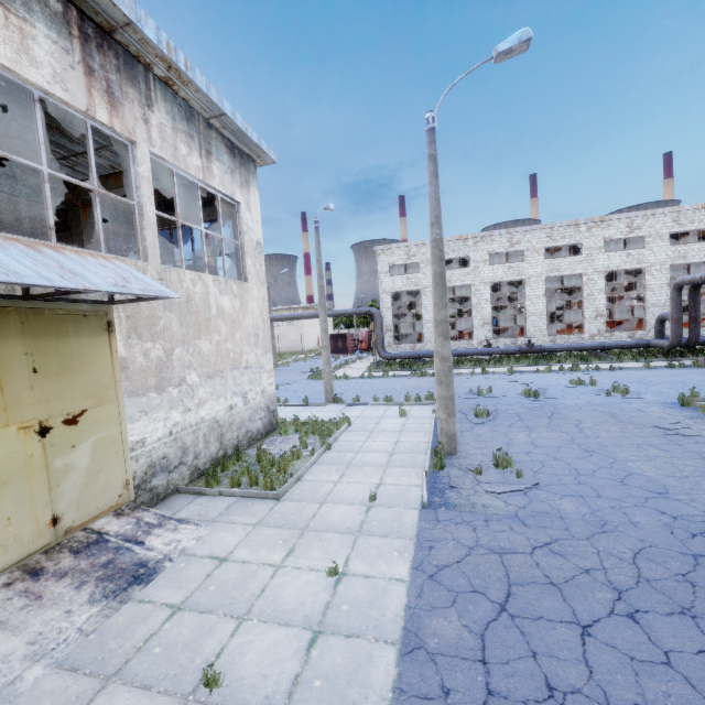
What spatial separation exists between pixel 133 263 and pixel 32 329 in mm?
2498

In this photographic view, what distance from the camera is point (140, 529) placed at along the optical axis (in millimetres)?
6406

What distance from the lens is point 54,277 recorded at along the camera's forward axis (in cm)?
470

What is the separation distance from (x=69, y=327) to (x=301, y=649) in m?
6.20

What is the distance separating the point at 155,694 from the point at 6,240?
6.11 metres

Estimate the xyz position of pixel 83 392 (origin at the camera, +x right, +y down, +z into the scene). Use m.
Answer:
(-4.85, 0.72, 6.35)

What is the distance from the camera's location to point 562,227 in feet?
98.3

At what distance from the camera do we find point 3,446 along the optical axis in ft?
17.0

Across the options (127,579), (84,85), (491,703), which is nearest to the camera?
(491,703)

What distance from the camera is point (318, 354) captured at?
51.4m

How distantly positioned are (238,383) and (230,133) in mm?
7850

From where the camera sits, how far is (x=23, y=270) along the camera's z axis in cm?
444

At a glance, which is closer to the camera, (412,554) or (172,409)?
(412,554)

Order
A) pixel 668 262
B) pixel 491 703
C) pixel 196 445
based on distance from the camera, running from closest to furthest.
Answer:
1. pixel 491 703
2. pixel 196 445
3. pixel 668 262

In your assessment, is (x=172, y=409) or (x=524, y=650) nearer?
(x=524, y=650)

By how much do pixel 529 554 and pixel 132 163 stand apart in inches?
424

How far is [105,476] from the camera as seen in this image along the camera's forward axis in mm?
6668

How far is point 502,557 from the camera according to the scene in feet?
17.4

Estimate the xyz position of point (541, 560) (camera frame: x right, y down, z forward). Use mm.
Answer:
(2778, 3053, 5184)

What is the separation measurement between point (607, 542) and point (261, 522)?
586cm

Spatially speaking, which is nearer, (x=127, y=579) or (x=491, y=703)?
(x=491, y=703)

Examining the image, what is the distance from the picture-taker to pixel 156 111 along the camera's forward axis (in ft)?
27.5

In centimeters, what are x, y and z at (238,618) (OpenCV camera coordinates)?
(-146, 340, 450)
